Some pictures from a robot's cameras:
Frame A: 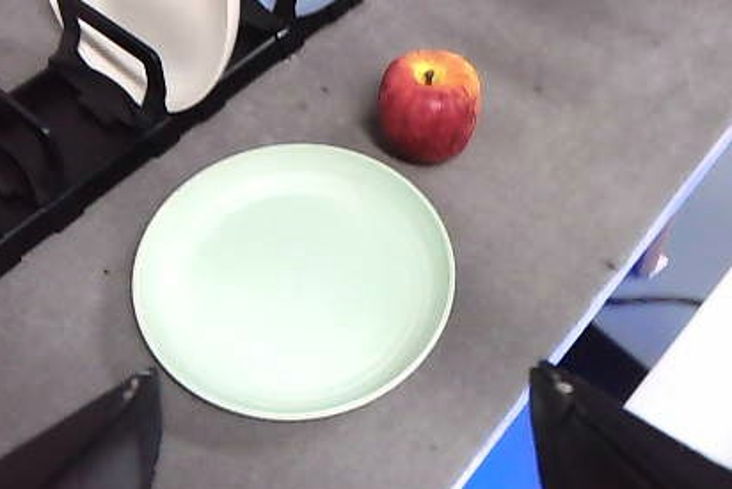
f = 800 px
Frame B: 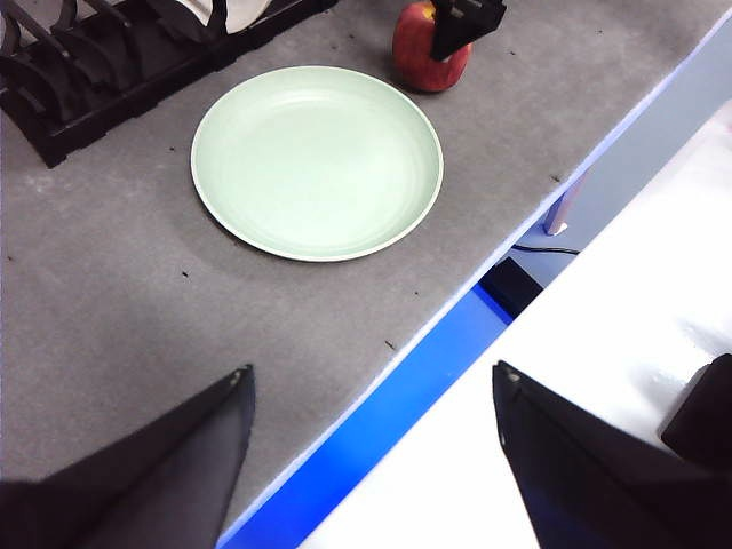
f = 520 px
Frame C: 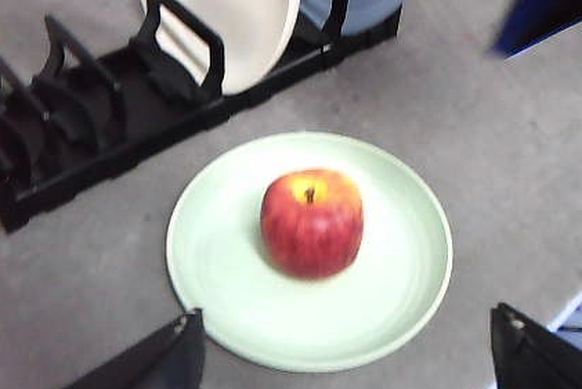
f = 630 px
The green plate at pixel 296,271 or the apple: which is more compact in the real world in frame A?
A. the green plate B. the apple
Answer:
B.
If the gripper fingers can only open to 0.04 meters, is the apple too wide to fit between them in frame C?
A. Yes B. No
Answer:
A.
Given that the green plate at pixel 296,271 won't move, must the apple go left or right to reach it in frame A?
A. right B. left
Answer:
B.
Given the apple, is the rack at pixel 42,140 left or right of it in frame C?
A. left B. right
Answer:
A.
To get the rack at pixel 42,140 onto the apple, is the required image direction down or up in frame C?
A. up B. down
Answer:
B.
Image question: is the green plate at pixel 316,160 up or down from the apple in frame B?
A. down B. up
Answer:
A.
